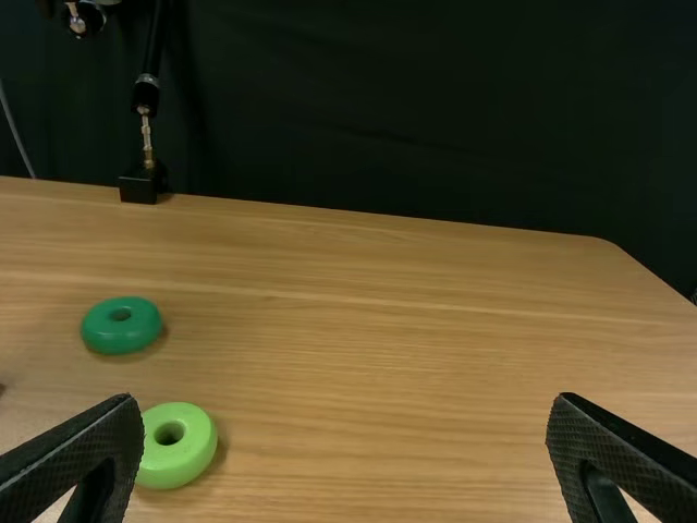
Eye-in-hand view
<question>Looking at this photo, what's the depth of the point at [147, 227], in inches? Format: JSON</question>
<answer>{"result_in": 20.1}</answer>
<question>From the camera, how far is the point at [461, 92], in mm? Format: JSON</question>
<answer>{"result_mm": 635}</answer>
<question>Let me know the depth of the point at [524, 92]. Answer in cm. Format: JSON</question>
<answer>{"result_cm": 63.2}</answer>
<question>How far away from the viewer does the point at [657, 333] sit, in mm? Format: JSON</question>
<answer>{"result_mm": 445}</answer>
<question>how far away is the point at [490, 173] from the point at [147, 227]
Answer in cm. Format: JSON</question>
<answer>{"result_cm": 52.2}</answer>
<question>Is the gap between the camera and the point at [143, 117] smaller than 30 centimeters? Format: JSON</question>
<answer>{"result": false}</answer>
